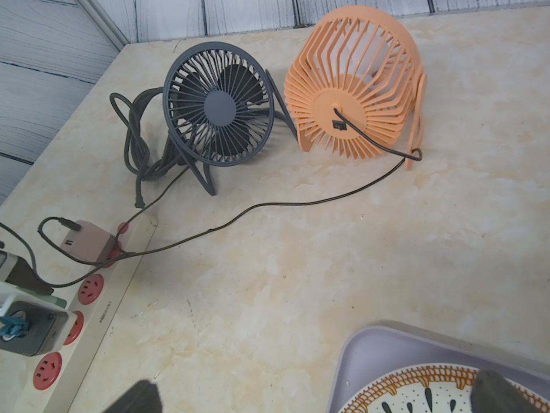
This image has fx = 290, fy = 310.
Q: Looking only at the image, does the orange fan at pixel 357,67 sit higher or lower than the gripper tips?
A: higher
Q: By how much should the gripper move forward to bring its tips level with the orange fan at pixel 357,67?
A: around 25.2 cm
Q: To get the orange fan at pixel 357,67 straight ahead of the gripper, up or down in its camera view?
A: up
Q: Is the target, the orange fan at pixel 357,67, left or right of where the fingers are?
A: right
